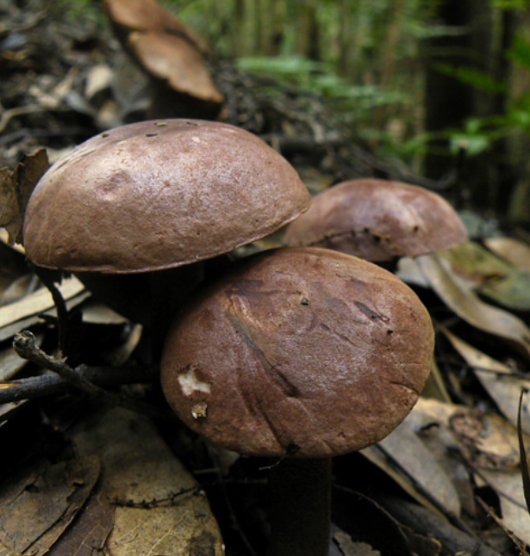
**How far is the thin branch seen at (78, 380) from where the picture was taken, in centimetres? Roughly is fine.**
20 cm

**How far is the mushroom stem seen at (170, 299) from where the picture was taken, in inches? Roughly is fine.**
9 in

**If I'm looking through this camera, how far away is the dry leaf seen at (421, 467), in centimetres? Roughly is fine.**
24 cm

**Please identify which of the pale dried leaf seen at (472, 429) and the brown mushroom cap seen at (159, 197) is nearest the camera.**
The brown mushroom cap

